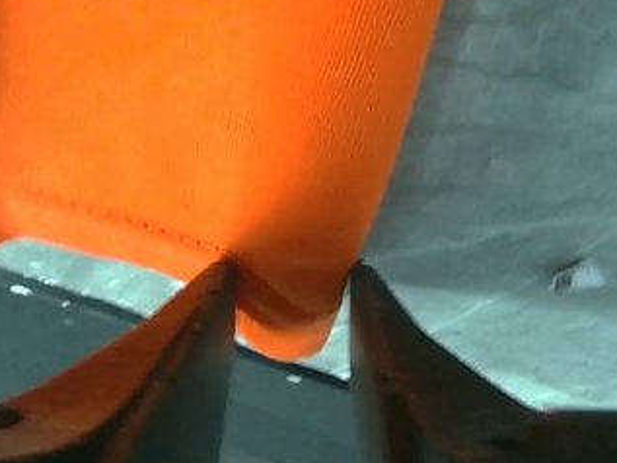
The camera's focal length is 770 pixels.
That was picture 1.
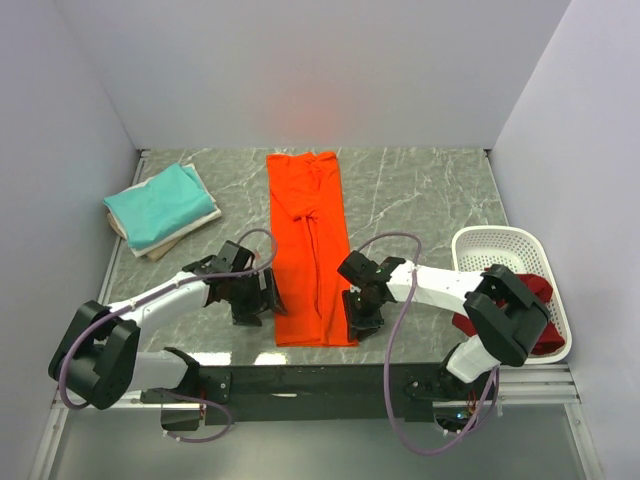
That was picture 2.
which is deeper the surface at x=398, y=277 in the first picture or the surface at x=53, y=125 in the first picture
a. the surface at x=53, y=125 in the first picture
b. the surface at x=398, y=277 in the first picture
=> b
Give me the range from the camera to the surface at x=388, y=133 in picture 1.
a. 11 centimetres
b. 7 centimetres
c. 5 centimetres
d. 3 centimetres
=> a
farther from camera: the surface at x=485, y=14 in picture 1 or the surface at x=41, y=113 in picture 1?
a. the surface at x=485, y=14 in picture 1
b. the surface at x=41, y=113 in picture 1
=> b
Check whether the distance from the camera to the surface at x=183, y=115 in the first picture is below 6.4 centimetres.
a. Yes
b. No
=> b
